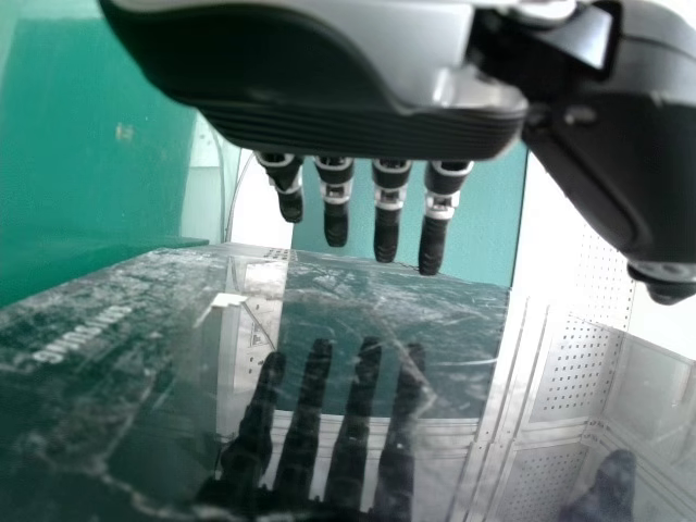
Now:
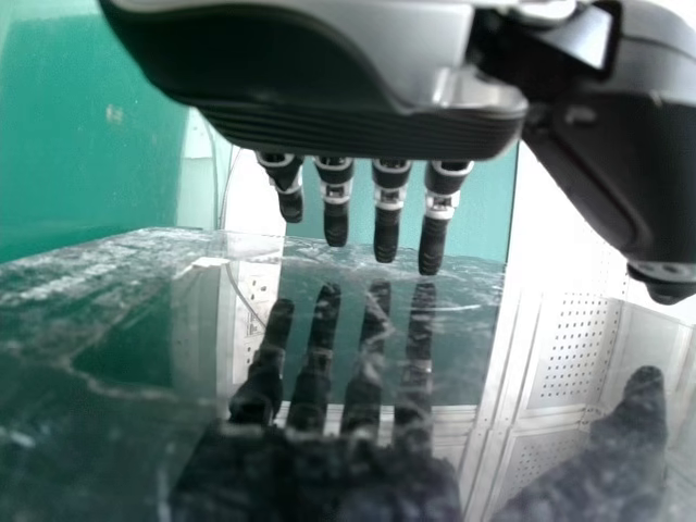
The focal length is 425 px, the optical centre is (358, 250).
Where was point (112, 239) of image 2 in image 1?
[122, 267]
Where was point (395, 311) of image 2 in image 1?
[431, 369]
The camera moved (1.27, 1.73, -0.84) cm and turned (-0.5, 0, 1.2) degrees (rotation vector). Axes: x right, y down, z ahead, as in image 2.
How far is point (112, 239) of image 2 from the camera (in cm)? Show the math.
Same point in image 1: (122, 267)
Lens distortion: too large to triangulate
Estimated depth ≈ 22.5 cm
